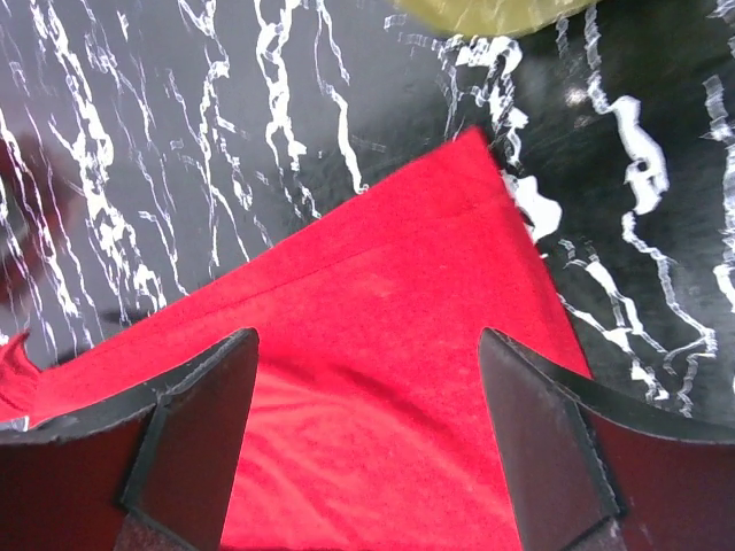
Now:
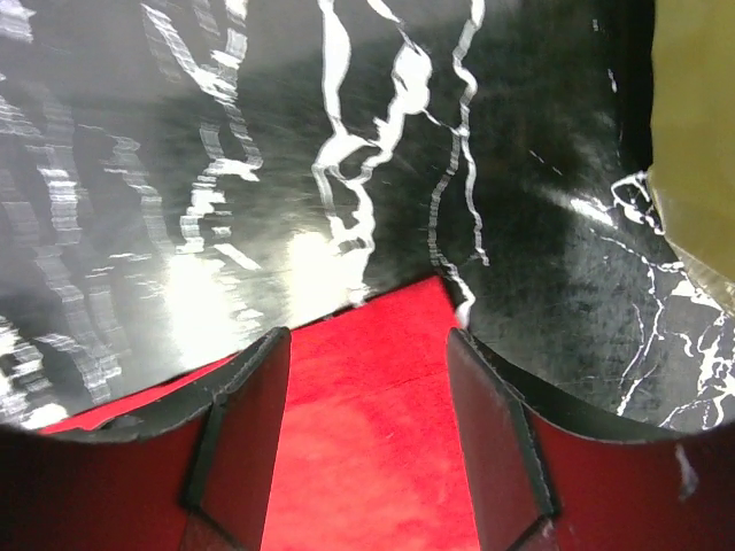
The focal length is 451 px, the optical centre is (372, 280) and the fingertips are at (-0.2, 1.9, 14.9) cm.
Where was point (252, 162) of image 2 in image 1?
[226, 64]
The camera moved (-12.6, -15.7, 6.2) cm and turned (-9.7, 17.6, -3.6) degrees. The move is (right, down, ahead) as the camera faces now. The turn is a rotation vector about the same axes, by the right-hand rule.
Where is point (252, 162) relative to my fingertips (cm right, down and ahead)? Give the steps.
Match in image 1: (226, 64)
Lens distortion: small
Without the rotation = (226, 64) rotated by (9.7, -17.6, 3.6) degrees = (41, -108)
Shift in y = -108 - 162 = -270 px
Pixels from centre = -108 - 280 = -388 px
Depth = (focal length * move down - pixels from centre * move ahead) / shift = (451 * (-15.7) - (-388) * 6.2) / (-270) = (-7080.7 - (-2405.6)) / (-270) = -4675.1 / (-270) = 17.3 cm
Right of the camera = (x - centre x) * depth / focal length = (252 - 372) * 17.3 / 451 = -4.6 cm
Down from the camera = (y - centre y) * depth / focal length = (162 - 280) * 17.3 / 451 = -4.5 cm
From the fingertips = (right, down, depth) - fingertips = (-4.6, -4.5, 17.3) - (-0.2, 1.9, 14.9) = (-4.4, -6.4, 2.4) cm
Is that point where the fingertips would close? no
